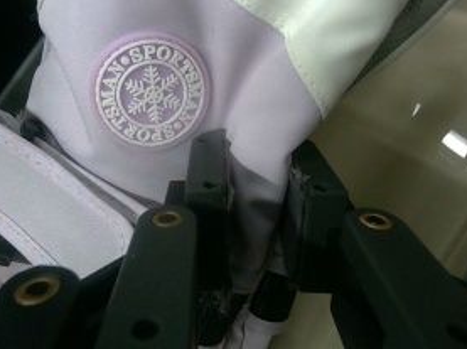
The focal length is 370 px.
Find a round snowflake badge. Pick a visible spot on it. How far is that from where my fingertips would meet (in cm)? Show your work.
Where the fingertips would meet: at (242, 167), depth ≈ 11.2 cm
Round snowflake badge: at (150, 90), depth ≈ 8.6 cm
Forward = object depth − fingertip depth = 8.6 − 11.2 = -2.6 cm
Right of the fingertips ≈ -2.3 cm
Down from the fingertips ≈ -2.0 cm
Distance = √(forward² + right² + down²) = √((-2.6)² + (-2.3)² + (-2.0)²) = 4.0 cm
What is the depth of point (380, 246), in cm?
6.1
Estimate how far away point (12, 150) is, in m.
0.109
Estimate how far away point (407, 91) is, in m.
0.176
